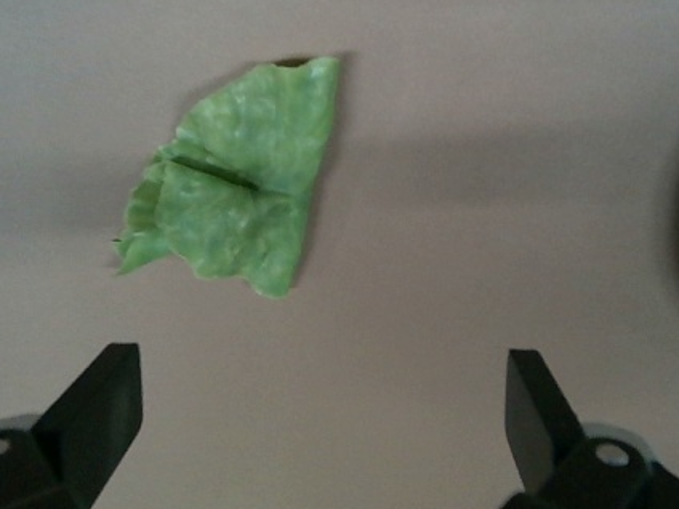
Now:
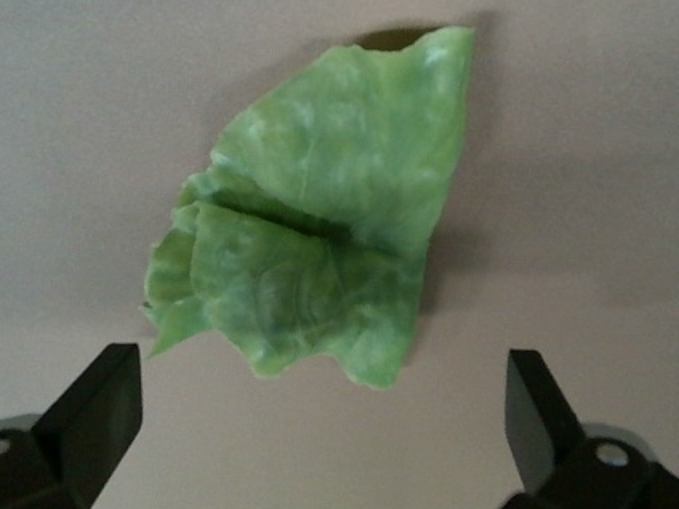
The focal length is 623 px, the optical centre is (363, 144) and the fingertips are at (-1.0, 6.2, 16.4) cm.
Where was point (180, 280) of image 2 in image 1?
[148, 214]
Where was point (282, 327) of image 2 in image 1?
[216, 243]
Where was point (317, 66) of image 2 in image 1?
[249, 75]
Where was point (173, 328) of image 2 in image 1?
[136, 256]
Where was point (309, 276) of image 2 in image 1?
[234, 210]
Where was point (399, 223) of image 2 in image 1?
[293, 174]
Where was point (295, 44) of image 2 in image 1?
[234, 63]
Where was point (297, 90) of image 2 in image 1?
[237, 89]
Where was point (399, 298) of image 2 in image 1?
[292, 226]
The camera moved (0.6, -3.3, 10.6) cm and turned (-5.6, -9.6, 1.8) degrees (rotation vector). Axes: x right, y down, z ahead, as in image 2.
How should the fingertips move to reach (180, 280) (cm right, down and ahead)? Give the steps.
Same point in image 1: (148, 214)
Lens distortion: small
Without the rotation = (148, 214) rotated by (5.6, 9.6, -1.8) degrees = (262, 156)
Parallax in y = 156 − 280 = -124 px
Pixels from centre = 156 − 144 = 12 px
Depth = (focal length × move down − pixels from centre × move ahead) / parallax = (623 × (-3.3) − 12 × 10.6) / (-124) = (-2055.9 − 127.2) / (-124) = -2183.1 / (-124) = 17.6 cm
Right of the camera = (x − centre x) × depth / focal length = (180 − 363) × 17.6 / 623 = -5.2 cm
Down from the camera = (y − centre y) × depth / focal length = (280 − 144) × 17.6 / 623 = 3.8 cm
From the fingertips = (right, down, depth) − fingertips = (-5.2, 3.8, 17.6) − (-1.0, 6.2, 16.4) = (-4.2, -2.4, 1.2) cm
Between the fingers? no
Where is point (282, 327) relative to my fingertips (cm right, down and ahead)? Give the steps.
Same point in image 1: (216, 243)
Lens distortion: small
Without the rotation = (216, 243) rotated by (5.6, 9.6, -1.8) degrees = (326, 182)
Parallax in y = 182 − 327 = -145 px
Pixels from centre = 182 − 144 = 38 px
Depth = (focal length × move down − pixels from centre × move ahead) / parallax = (623 × (-3.3) − 38 × 10.6) / (-145) = (-2055.9 − 402.8) / (-145) = -2458.7 / (-145) = 17.0 cm
Right of the camera = (x − centre x) × depth / focal length = (282 − 363) × 17.0 / 623 = -2.2 cm
Down from the camera = (y − centre y) × depth / focal length = (327 − 144) × 17.0 / 623 = 5.0 cm
From the fingertips = (right, down, depth) − fingertips = (-2.2, 5.0, 17.0) − (-1.0, 6.2, 16.4) = (-1.2, -1.2, 0.6) cm
Between the fingers? maybe
